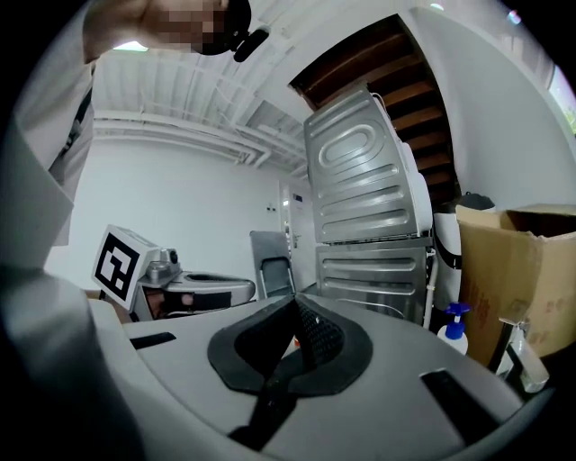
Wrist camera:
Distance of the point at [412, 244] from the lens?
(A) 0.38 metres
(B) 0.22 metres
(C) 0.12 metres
(A)
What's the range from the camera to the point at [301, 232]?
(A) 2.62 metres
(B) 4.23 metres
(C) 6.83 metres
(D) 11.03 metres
(A)
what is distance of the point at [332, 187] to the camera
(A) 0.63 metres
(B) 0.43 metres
(A)
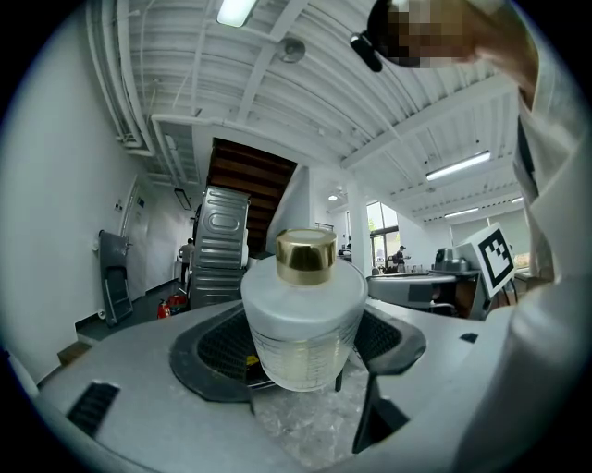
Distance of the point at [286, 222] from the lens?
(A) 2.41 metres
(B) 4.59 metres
(A)
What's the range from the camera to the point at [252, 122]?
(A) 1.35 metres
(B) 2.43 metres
(A)
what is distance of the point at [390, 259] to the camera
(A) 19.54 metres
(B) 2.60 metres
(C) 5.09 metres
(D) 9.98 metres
(C)
